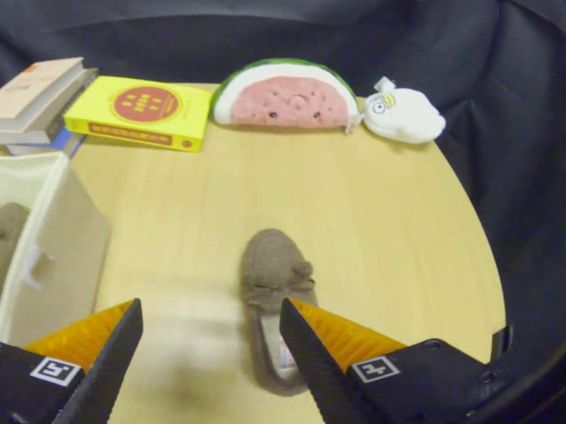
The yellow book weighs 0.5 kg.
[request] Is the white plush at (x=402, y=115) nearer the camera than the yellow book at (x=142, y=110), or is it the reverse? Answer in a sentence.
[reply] Of the two, the white plush at (x=402, y=115) and the yellow book at (x=142, y=110), the one nearest the camera is the yellow book.
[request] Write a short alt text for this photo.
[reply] A robot gripper reaches over a wooden table holding a brown shoe, books, plush toys and a fabric box.
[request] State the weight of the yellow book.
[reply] The yellow book weighs 0.5 kg.
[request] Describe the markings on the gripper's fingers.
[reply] Each finger has a small black-and-white square marker on it.
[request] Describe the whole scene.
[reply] A light wooden table is surrounded by dark fabric, with a single brown shoe near the middle front and an open cream box at the left. Along the back are a stack of books, a yellow book, a watermelon-slice plush and a white bird-like plush. The two black and orange fingers of a gripper reach in from the bottom.
